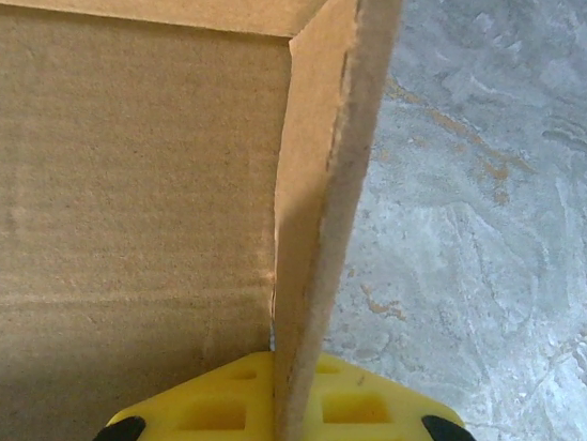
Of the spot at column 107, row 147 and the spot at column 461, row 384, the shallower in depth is the spot at column 107, row 147.
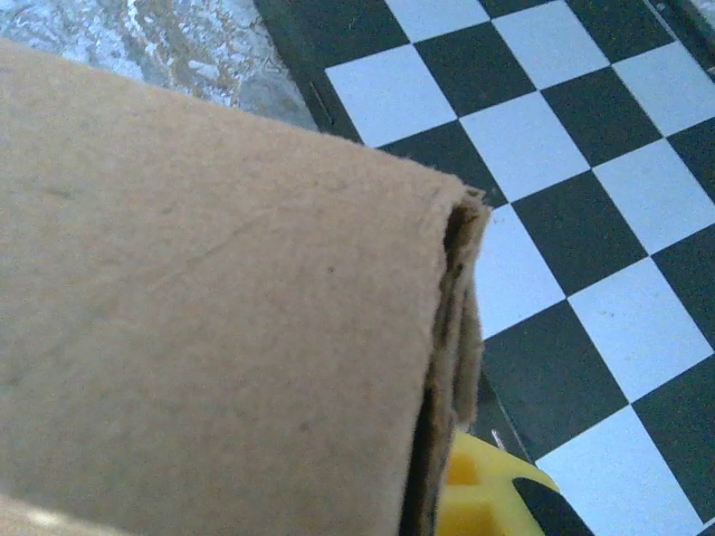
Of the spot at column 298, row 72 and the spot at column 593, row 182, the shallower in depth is the spot at column 593, row 182.
